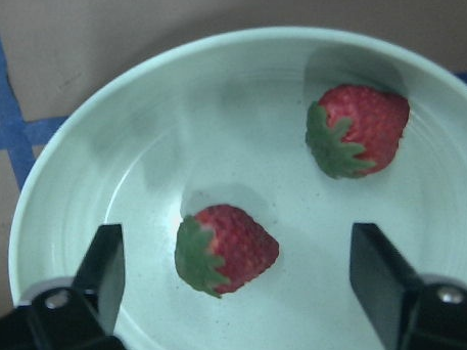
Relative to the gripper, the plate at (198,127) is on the left.
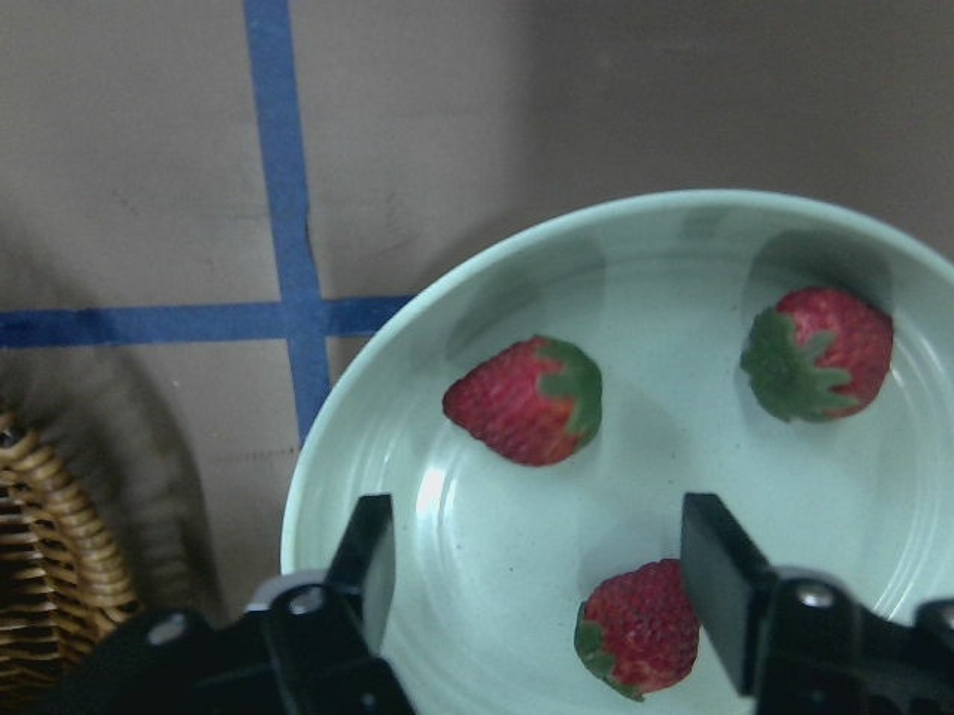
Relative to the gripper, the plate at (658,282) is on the right.
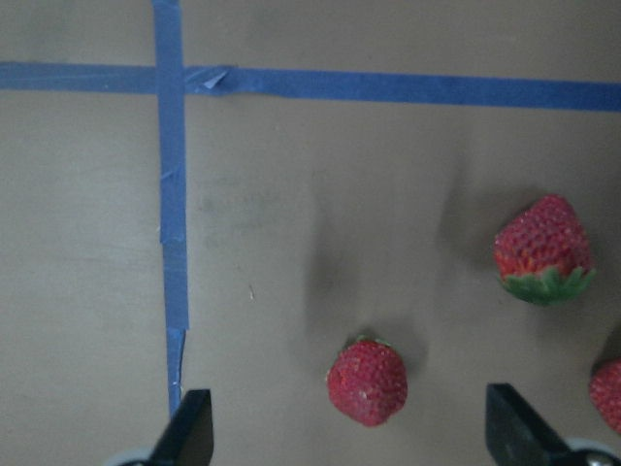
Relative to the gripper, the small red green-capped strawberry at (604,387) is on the right.
